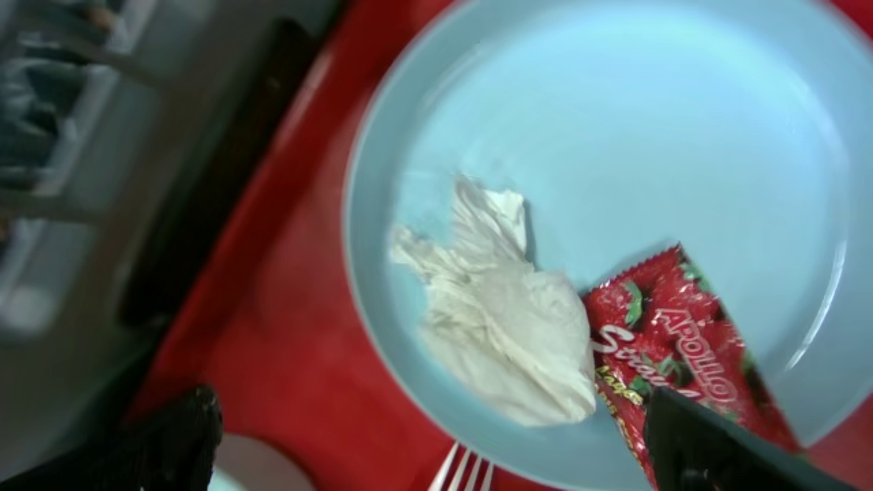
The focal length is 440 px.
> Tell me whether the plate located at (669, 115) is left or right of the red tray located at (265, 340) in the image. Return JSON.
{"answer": "right"}
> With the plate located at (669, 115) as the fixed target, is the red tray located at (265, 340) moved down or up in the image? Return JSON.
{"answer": "up"}
